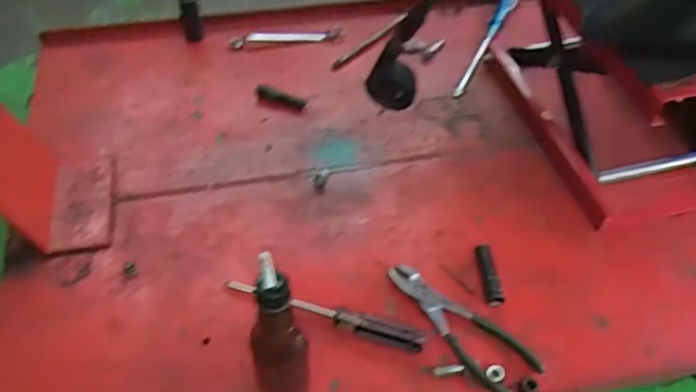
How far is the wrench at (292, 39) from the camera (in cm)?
106.3
